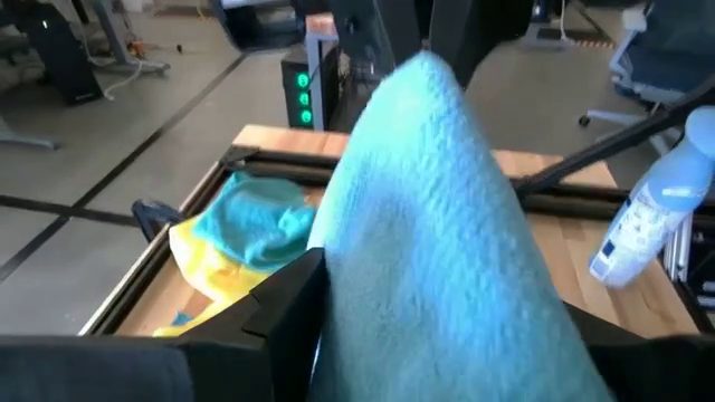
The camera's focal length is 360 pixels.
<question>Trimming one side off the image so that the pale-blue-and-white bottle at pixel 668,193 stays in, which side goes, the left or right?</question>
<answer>left</answer>
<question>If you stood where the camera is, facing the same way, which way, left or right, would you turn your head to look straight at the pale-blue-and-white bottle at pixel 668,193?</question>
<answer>right</answer>
